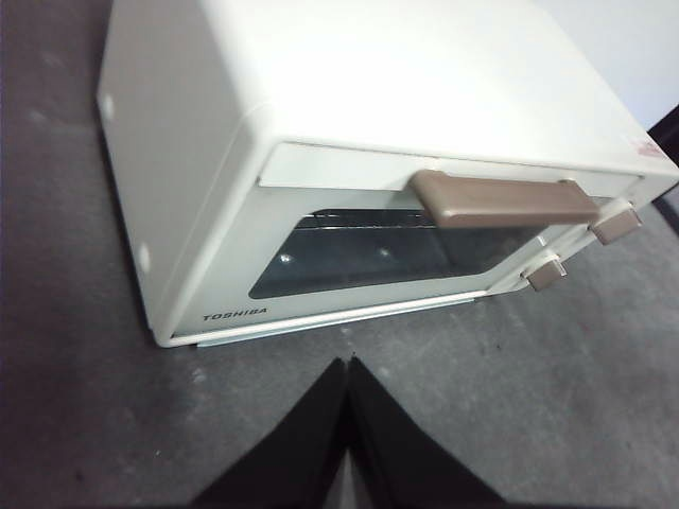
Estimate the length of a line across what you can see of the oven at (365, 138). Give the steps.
Physical span ~ 38.5 cm
Endpoints: (116, 181), (616, 95)
Span in the image = sqrt((616 - 116)**2 + (181 - 95)**2) = 507 px
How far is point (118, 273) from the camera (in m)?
0.327
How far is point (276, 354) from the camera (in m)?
0.350
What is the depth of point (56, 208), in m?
0.332
